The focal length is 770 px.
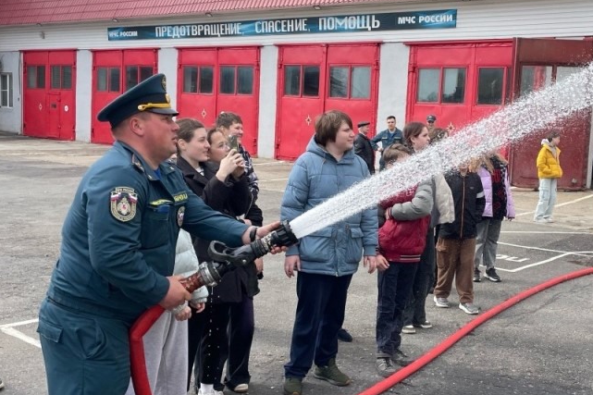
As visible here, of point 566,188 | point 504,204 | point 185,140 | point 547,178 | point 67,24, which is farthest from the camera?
point 67,24

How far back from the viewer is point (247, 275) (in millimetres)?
4990

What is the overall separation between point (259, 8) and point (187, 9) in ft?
11.4

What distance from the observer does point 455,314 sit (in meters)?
7.68

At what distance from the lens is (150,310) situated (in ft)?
11.1

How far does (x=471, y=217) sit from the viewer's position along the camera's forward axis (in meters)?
7.47

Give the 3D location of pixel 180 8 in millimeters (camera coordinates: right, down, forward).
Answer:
(-3941, -6482, 27214)

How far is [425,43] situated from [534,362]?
16.3 meters

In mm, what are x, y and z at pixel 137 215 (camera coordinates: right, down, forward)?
(-658, 75, 3270)

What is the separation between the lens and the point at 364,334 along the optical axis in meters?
6.98

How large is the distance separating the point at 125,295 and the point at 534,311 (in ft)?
18.1

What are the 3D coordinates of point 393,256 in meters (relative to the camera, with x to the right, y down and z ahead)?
(0.78, 0.48, 6.14)

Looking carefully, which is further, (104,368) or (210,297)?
(210,297)

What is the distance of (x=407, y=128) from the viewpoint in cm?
693

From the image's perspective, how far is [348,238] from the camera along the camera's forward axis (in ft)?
17.8

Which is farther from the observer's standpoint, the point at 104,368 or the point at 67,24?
the point at 67,24

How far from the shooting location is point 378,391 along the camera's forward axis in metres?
5.30

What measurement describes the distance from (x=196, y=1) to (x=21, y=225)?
16.0 m

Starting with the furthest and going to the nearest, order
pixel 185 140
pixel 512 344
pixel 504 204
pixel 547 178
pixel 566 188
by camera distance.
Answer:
pixel 566 188 → pixel 547 178 → pixel 504 204 → pixel 512 344 → pixel 185 140

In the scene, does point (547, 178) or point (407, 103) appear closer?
point (547, 178)

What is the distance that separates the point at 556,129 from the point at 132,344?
17.1 meters

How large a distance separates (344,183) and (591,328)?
3.26m

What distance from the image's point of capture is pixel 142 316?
11.1 ft
